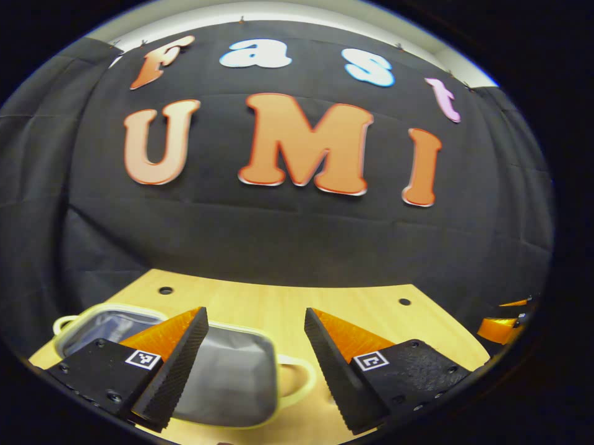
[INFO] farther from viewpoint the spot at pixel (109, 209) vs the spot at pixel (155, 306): The spot at pixel (109, 209).
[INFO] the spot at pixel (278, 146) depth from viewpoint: 509 millimetres.
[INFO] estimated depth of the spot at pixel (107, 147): 417 millimetres.
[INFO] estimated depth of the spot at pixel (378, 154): 549 millimetres.
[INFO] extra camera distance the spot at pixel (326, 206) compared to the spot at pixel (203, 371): 351 millimetres.
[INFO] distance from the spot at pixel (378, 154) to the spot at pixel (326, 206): 256 millimetres.
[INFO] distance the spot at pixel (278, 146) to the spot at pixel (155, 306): 646 millimetres.
